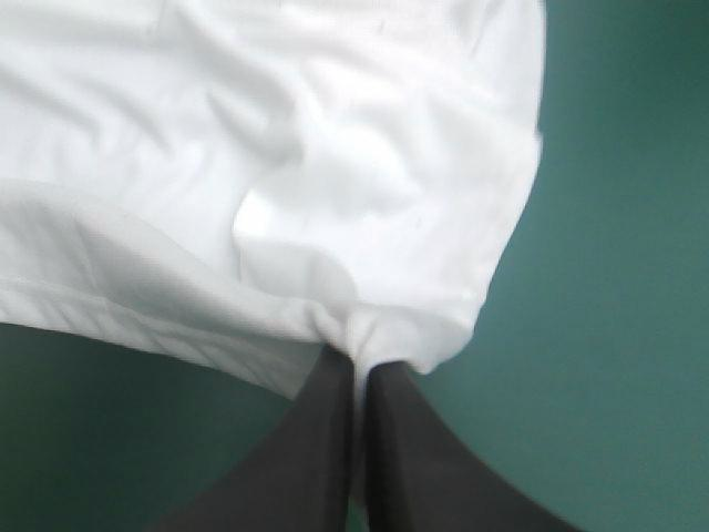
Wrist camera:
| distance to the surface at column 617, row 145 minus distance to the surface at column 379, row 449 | 0.206 m |
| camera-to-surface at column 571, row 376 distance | 0.252 m |
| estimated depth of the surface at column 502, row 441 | 0.242 m |
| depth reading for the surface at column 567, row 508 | 0.235 m |
